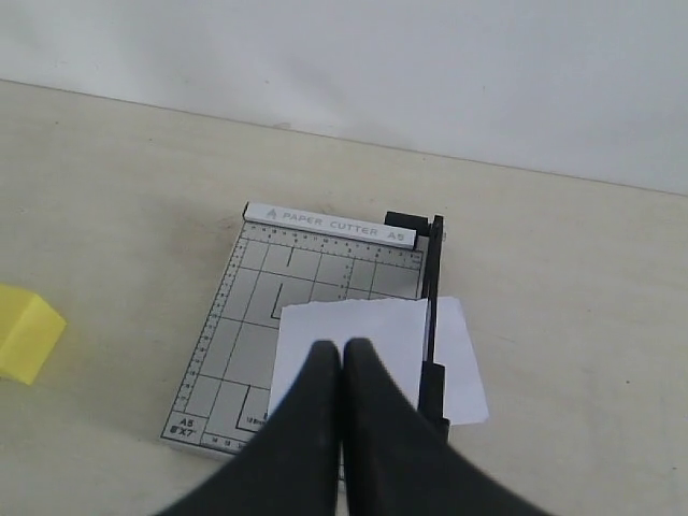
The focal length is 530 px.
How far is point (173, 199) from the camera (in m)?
0.573
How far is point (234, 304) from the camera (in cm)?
46.0
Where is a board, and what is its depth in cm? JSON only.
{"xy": [231, 356], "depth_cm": 43.4}
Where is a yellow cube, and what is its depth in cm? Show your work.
Position in the image: (27, 332)
Edge pixels: (33, 292), (33, 382)
Apparent size = 382 − 292 = 90 px
Real size ≈ 8.1 cm
Depth = focal length × real size ÷ apparent size = 530 × 8.1 ÷ 90 = 47.7 cm
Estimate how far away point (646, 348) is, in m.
0.468
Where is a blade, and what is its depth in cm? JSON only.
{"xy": [432, 291], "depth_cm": 42.7}
